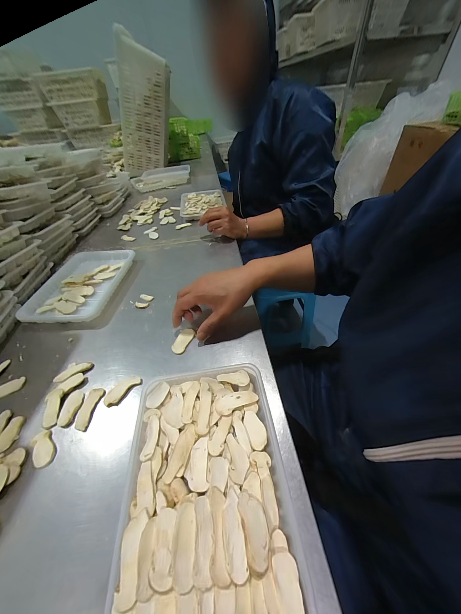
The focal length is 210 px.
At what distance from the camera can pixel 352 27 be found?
152.6cm

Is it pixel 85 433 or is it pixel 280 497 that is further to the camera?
pixel 85 433

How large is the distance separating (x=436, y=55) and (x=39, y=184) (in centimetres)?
245.1

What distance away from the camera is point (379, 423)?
189 millimetres

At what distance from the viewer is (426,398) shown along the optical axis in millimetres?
153

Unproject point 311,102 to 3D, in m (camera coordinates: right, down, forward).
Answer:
(0.203, -0.512, 0.537)

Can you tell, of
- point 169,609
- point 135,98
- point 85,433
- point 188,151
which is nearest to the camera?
point 169,609

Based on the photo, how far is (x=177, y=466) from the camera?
0.229m

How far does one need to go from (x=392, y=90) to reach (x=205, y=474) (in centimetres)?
272.2

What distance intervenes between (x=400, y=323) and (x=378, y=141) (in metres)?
1.514

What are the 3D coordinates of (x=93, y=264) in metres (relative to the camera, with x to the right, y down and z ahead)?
(-0.362, -0.112, 0.566)

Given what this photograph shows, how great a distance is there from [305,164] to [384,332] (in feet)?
1.758

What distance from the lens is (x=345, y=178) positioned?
1384mm

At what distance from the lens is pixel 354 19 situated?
1521mm

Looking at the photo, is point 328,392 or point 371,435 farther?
point 328,392

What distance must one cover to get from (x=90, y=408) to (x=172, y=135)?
1.683 metres

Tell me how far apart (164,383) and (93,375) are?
0.439 feet

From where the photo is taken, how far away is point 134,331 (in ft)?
1.309

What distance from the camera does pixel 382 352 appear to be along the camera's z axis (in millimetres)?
196

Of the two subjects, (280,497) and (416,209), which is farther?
(280,497)

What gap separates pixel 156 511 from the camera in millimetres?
205

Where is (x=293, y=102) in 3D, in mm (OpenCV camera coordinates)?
(153, -496, 520)

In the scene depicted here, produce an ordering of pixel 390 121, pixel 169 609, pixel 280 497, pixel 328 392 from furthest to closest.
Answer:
pixel 390 121
pixel 328 392
pixel 280 497
pixel 169 609
